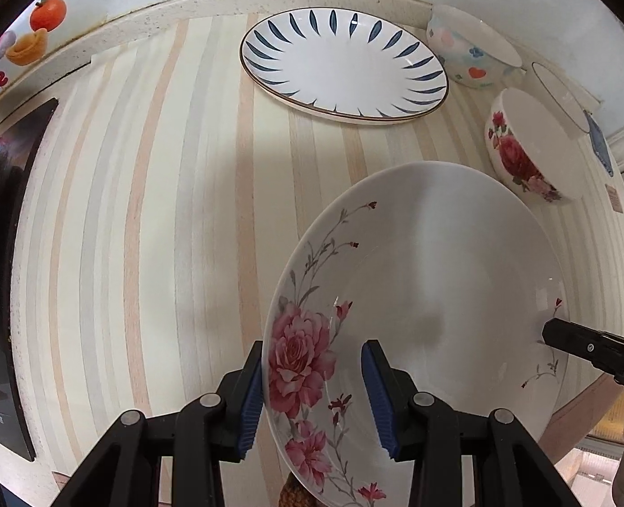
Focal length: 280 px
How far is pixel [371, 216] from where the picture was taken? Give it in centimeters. 12.1
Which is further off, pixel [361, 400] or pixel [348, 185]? pixel [348, 185]
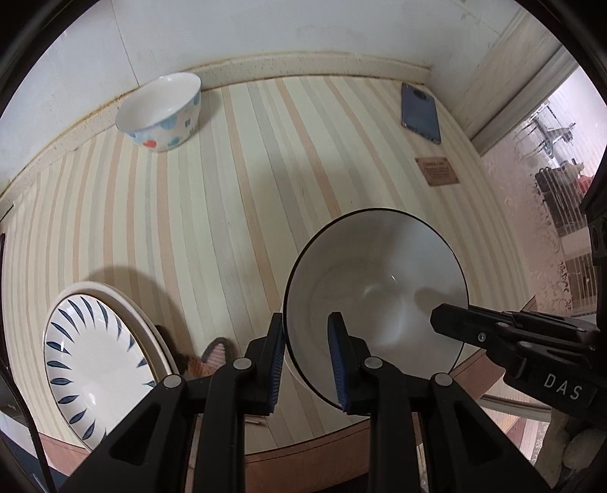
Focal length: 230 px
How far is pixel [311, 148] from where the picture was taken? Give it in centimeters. 25.9
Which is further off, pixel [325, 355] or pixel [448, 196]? pixel [448, 196]
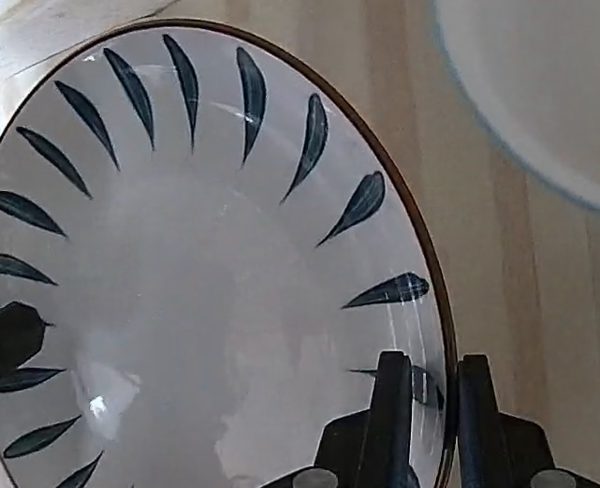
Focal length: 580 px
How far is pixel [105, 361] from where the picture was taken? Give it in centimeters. 18.6
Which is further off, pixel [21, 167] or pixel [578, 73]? pixel [21, 167]
